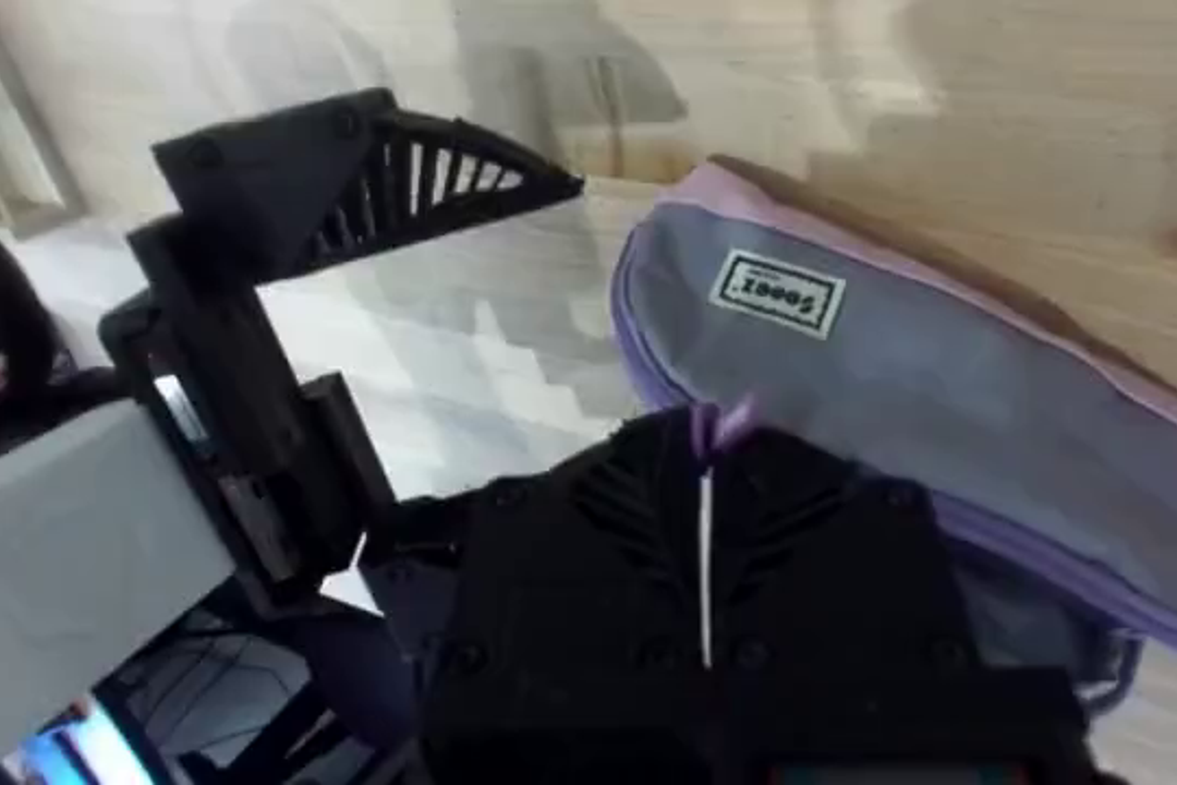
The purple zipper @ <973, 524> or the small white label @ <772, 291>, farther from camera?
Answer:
I think the small white label.
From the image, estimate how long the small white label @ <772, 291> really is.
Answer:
Roughly 0.040 m.
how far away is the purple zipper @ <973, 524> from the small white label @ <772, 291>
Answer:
The distance is about 0.091 m.
